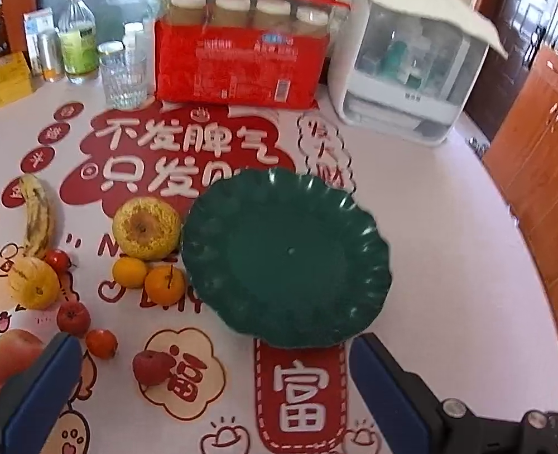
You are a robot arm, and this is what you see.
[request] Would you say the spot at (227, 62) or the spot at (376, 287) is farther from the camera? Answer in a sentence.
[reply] The farther one is the spot at (227, 62).
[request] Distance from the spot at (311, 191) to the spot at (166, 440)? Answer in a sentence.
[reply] The distance is about 33.3cm.
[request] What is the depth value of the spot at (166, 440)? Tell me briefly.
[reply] 24.0cm, roughly.
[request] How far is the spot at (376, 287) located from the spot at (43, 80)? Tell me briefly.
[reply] About 72.7cm, straight-line.
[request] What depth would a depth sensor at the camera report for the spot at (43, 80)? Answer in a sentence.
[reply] I'd estimate 54.5cm.
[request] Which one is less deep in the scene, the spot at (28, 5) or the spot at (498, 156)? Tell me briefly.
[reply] The spot at (28, 5), it seems.
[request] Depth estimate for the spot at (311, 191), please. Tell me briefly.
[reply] 44.1cm or so.
